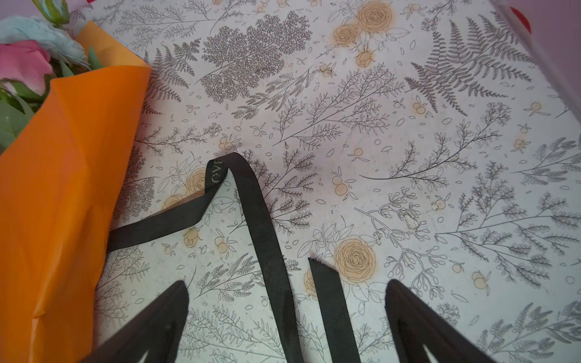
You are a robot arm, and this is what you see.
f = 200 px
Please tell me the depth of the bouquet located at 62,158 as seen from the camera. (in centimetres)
18.6 centimetres
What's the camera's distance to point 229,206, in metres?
0.227 metres
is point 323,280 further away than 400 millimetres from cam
no
